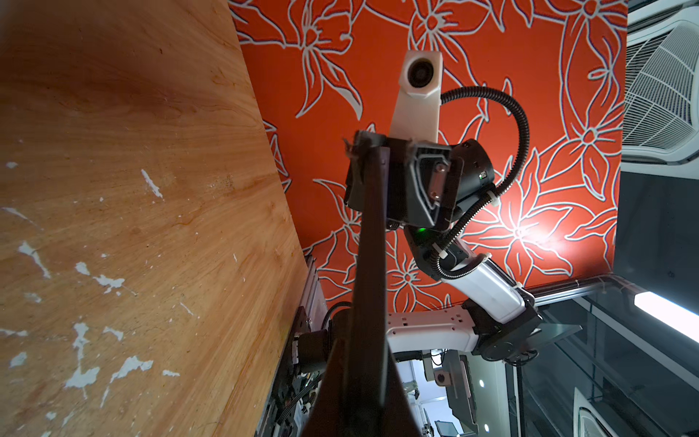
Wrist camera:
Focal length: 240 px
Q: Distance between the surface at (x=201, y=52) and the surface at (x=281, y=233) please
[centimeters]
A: 32.4
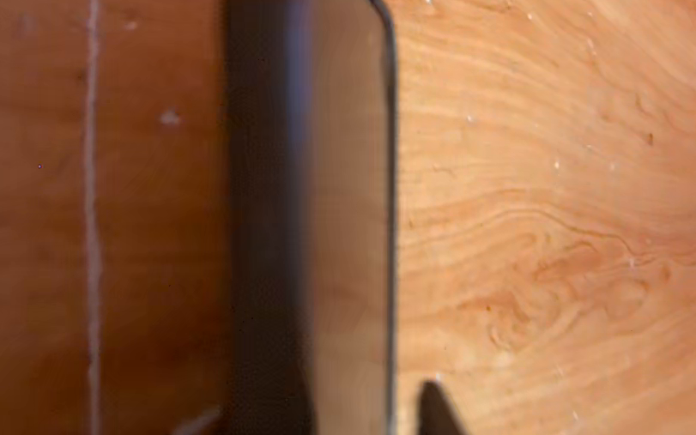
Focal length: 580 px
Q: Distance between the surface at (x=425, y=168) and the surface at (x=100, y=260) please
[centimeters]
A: 8.8
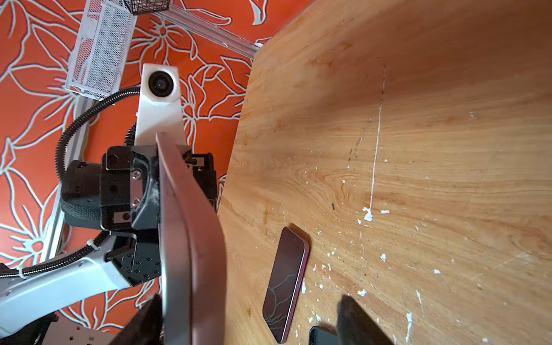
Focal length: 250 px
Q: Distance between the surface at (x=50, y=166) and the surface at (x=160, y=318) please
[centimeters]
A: 76.9
